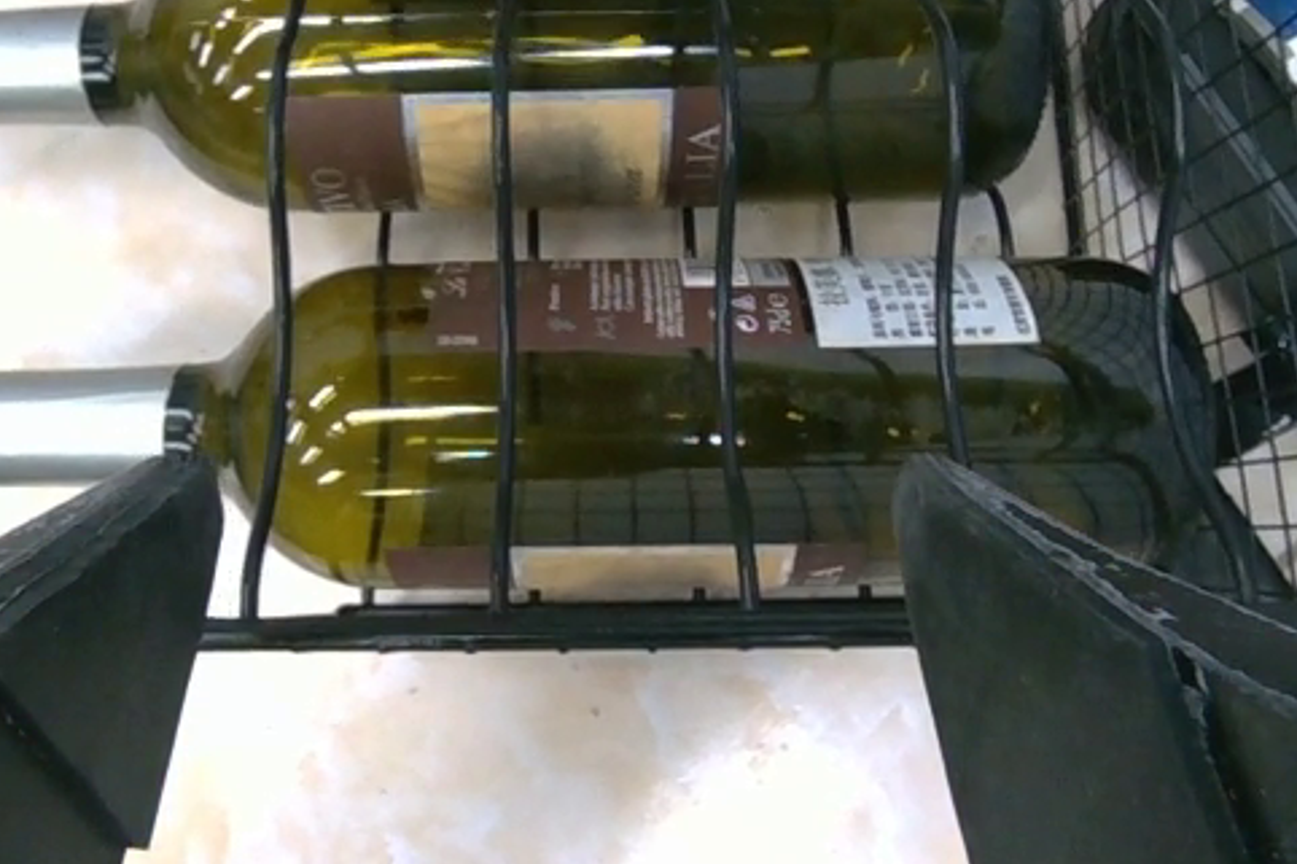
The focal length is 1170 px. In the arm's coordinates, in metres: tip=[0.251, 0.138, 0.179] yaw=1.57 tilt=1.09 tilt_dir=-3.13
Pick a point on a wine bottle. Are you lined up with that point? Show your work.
Wine bottle: pixel (160, 60)
Where the gripper would land if it went straight down: (562, 523)
Offset right in the image ≈ -0.095 m
Offset up in the image ≈ 0.107 m
Image right, in the arm's axes = (cos(yaw), sin(yaw)) = (cos(1.57), sin(1.57)) = (0.001, 1.000)
Image up, in the arm's axes = (-sin(yaw), cos(yaw)) = (-1.000, 0.001)
Move = offset right × image right + offset up × image up = -0.095 × (0.001, 1.000) + 0.107 × (-1.000, 0.001) = (-0.107, -0.095) m
Target = tip + move = (0.251, 0.138) + (-0.107, -0.095) = (0.144, 0.043) m
Length of the move = √((-0.107)² + (-0.095)²) = 0.143 m
Lined up (within 0.02 m)? 0.143 ≥ 0.02, so no
